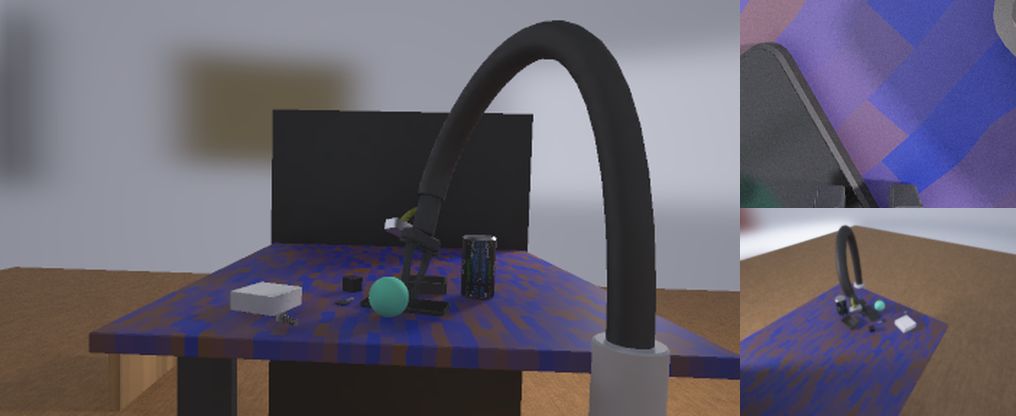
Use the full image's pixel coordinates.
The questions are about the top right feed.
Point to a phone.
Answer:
[777,175]

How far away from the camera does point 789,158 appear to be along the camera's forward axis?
13.9cm

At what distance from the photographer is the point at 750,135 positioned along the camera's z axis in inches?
5.61

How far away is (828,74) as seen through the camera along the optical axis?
132mm

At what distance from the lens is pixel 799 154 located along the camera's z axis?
137 mm
